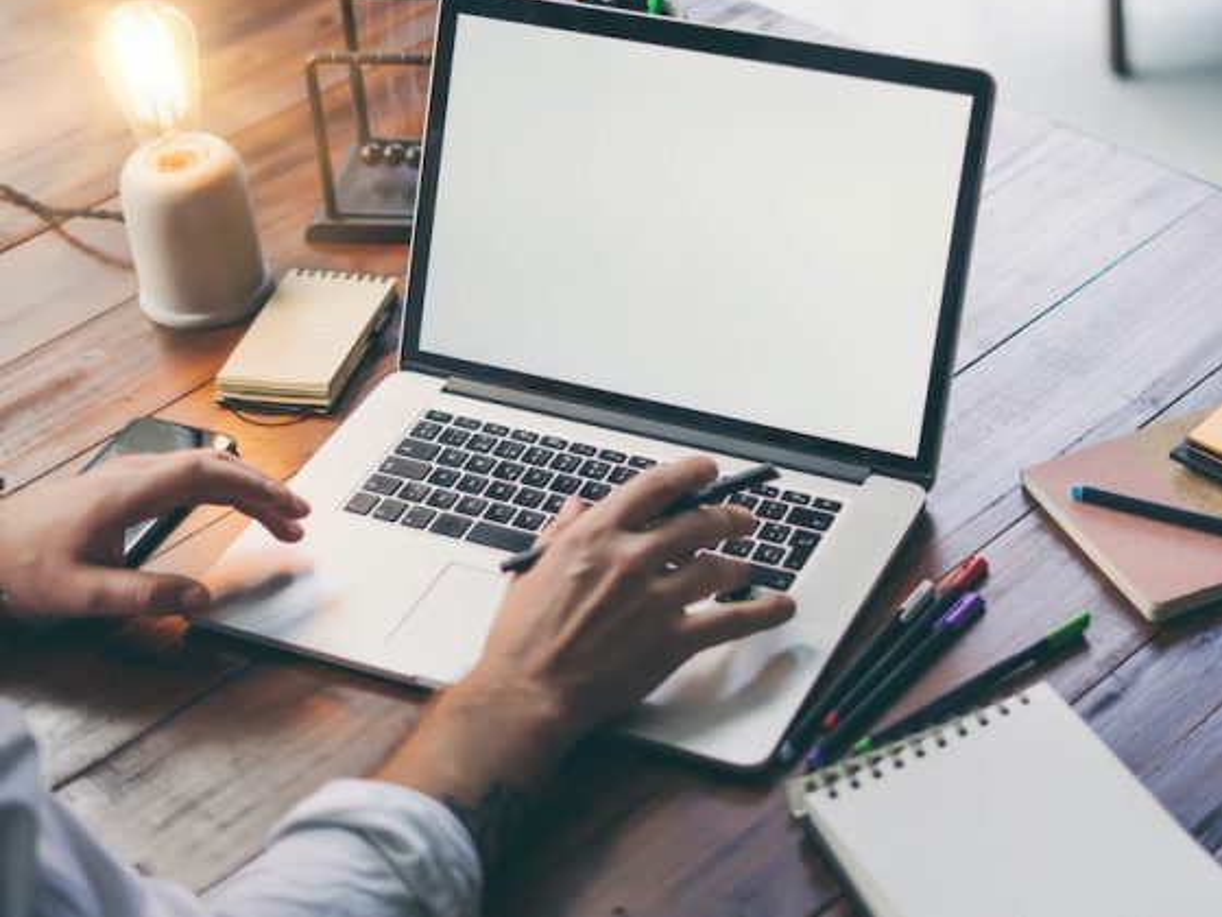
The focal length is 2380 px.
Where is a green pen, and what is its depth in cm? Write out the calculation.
Position in the image: (980, 682)
Edges: (854, 752), (1089, 621)
Span in the image = √((1089 - 854)² + (752 - 621)²) = 269 px
Real span ≈ 13.7 cm
Depth = focal length × real span / span in the image = 2380 × 13.7 / 269 = 121.2 cm
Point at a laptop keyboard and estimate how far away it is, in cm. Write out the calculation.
Position in the image: (542, 481)
Edges: (380, 468), (825, 529)
Span in the image = √((825 - 380)² + (529 - 468)²) = 449 px
Real span ≈ 25.0 cm
Depth = focal length × real span / span in the image = 2380 × 25.0 / 449 = 132.5 cm
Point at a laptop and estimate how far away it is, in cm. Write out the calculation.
Position in the image: (642, 341)
Edges: (348, 662), (897, 60)
Span in the image = √((897 - 348)² + (662 - 60)²) = 815 px
Real span ≈ 45.4 cm
Depth = focal length × real span / span in the image = 2380 × 45.4 / 815 = 132.6 cm
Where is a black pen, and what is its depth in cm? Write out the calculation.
Position in the image: (673, 509)
Edges: (502, 568), (775, 470)
Span in the image = √((775 - 502)² + (568 - 470)²) = 290 px
Real span ≈ 15.4 cm
Depth = focal length × real span / span in the image = 2380 × 15.4 / 290 = 126.4 cm
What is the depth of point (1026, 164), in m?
1.594
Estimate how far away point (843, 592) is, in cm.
125.5
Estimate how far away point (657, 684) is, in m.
1.200
